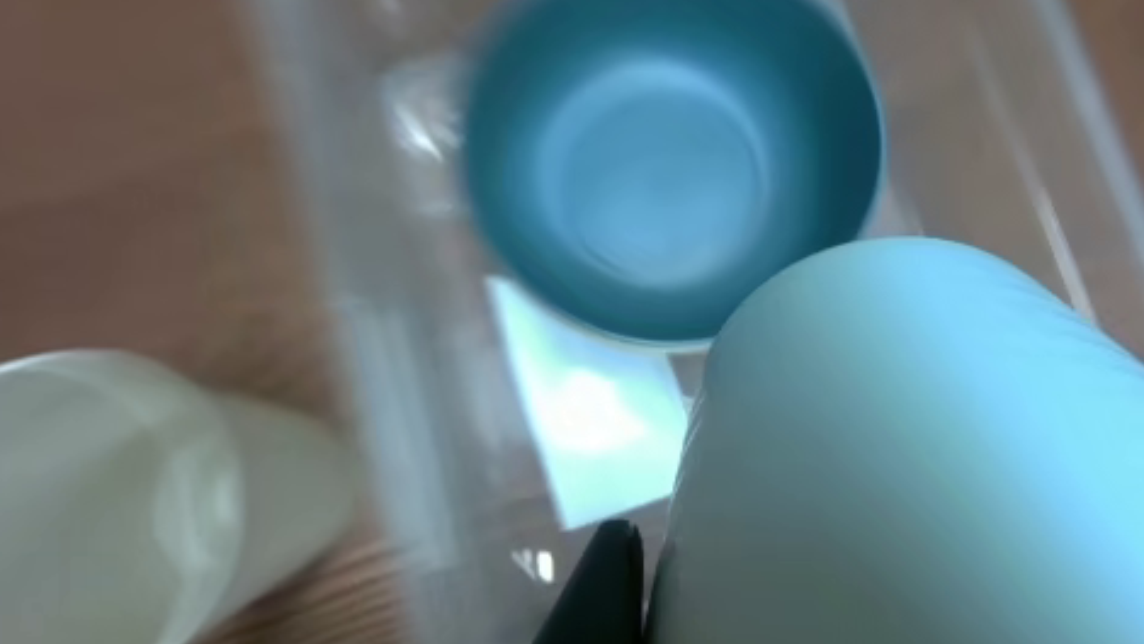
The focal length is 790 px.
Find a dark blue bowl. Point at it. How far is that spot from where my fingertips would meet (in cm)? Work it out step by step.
Where the fingertips would meet: pixel (659, 557), depth ≈ 9.5 cm
Dark blue bowl: pixel (676, 120), depth ≈ 37.4 cm
Ahead = object depth − fingertip depth = 37.4 − 9.5 = 27.9 cm
Right of the fingertips ≈ 0.5 cm
Down from the fingertips ≈ -10.8 cm
Distance = √(ahead² + right² + down²) = √(27.9² + 0.5² + (-10.8)²) = 29.9 cm
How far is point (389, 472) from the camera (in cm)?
24.2
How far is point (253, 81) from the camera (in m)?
0.397
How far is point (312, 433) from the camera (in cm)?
36.2
